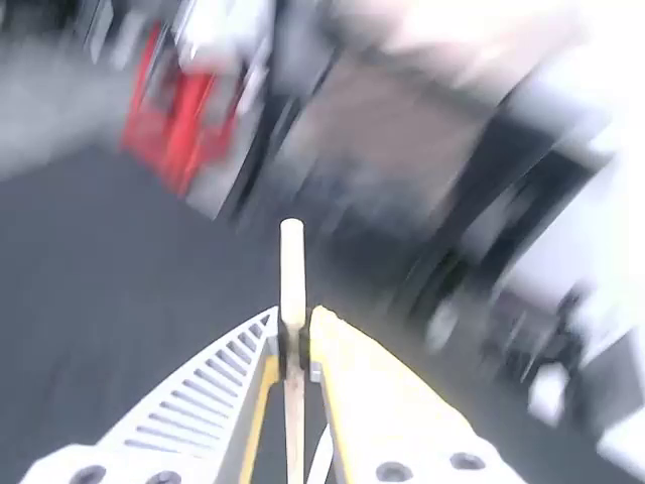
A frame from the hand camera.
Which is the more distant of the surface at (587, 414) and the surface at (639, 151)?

The surface at (639, 151).

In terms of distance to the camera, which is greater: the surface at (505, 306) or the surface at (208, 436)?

The surface at (505, 306).

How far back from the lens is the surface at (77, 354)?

0.40 meters.

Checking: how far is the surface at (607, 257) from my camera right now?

1.64 meters.

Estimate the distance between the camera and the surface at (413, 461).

0.08 meters.

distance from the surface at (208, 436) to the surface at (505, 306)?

1.98 meters.

